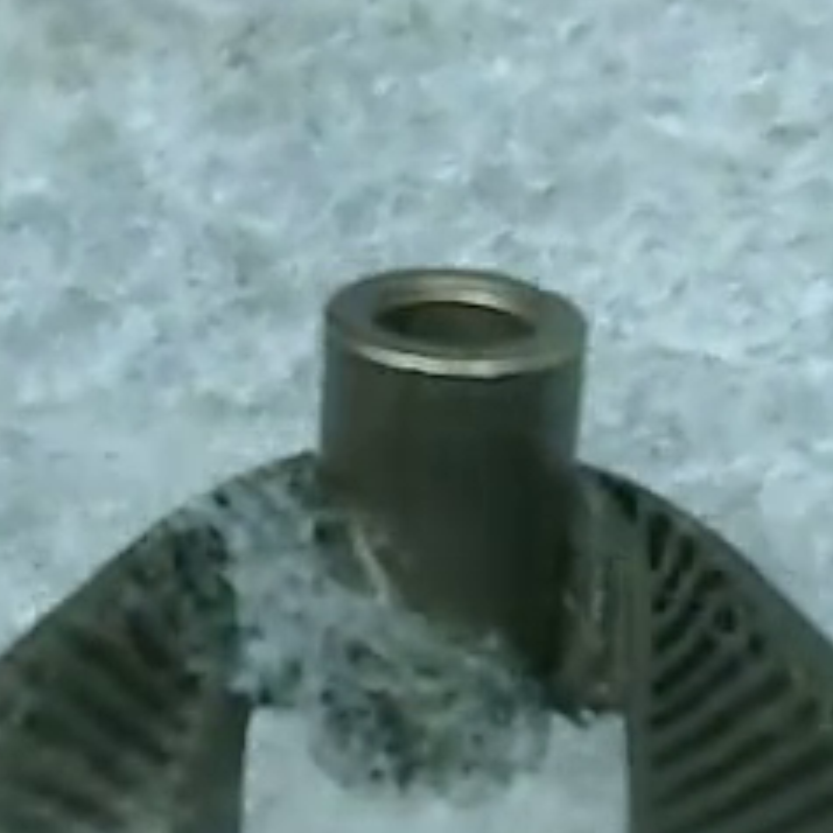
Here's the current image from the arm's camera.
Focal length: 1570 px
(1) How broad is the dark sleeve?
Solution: Around 1.7 centimeters, I'd say.
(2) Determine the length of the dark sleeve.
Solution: Approximately 2.4 centimeters.
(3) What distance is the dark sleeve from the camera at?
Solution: It's roughly 10.2 centimeters from the lens.
